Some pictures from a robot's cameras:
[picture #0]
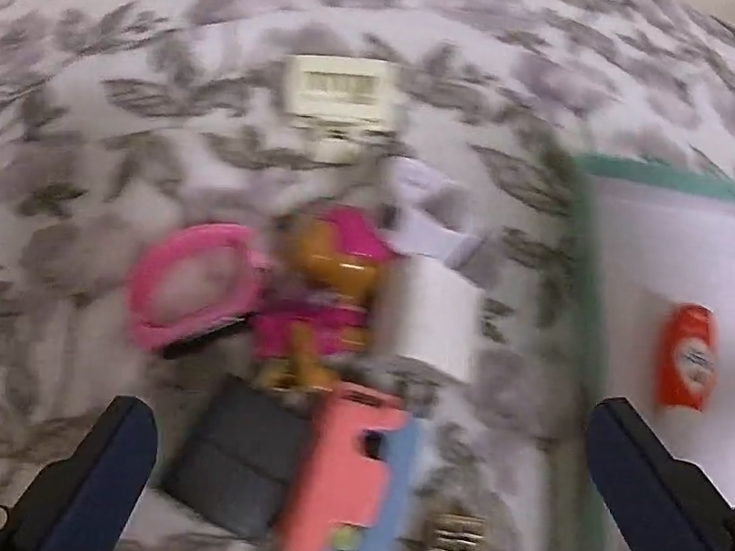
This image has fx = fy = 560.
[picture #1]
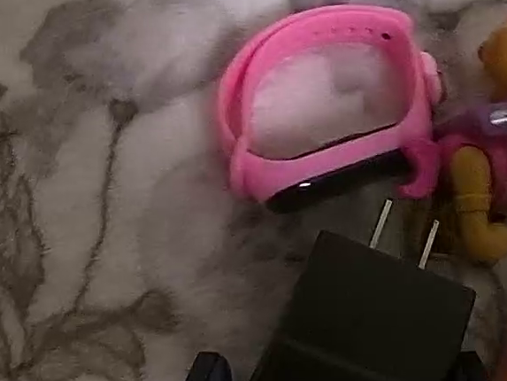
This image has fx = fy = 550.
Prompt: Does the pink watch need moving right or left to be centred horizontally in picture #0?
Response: Right.

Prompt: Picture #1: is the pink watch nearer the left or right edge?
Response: Right.

